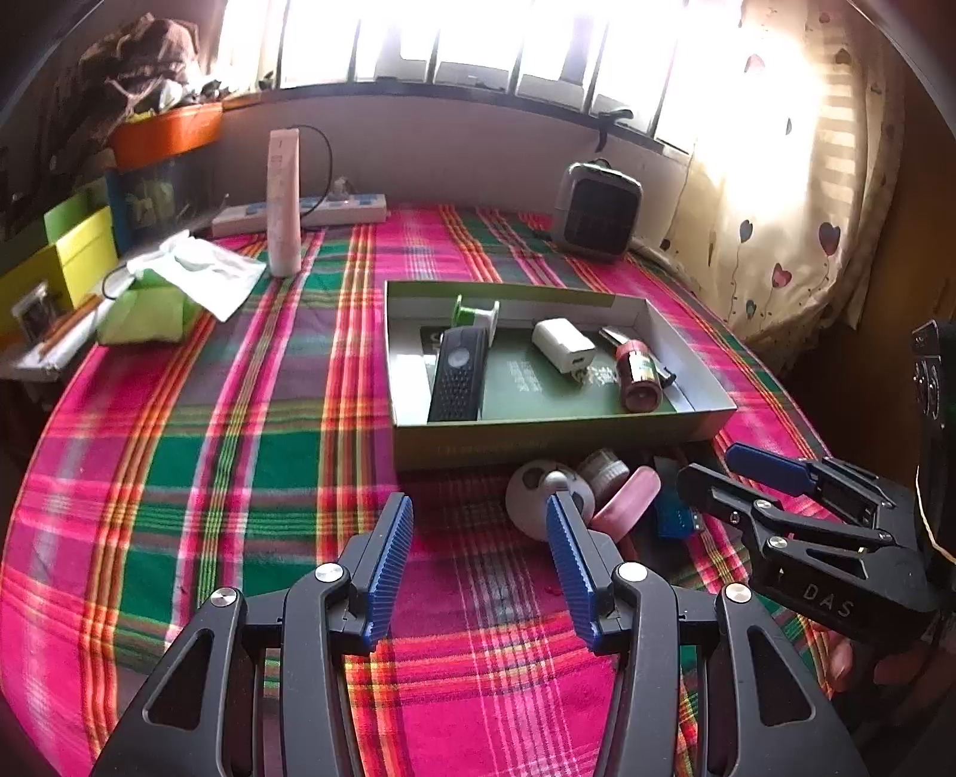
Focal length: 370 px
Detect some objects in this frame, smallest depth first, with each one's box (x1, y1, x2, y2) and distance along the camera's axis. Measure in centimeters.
1. blue plastic object: [547, 496, 600, 652], 7.7 cm
2. blue plastic object: [363, 496, 413, 651], 7.8 cm
3. blue plastic object: [725, 443, 816, 496], 14.4 cm
4. pink plastic object: [589, 466, 661, 543], 16.3 cm
5. white round plastic object: [505, 460, 595, 542], 17.3 cm
6. black remote control: [428, 326, 489, 423], 19.3 cm
7. green cardboard box: [385, 281, 736, 471], 23.2 cm
8. white power adapter: [532, 318, 596, 374], 25.3 cm
9. black portable speaker: [551, 162, 642, 261], 42.3 cm
10. white power strip: [211, 194, 387, 238], 42.3 cm

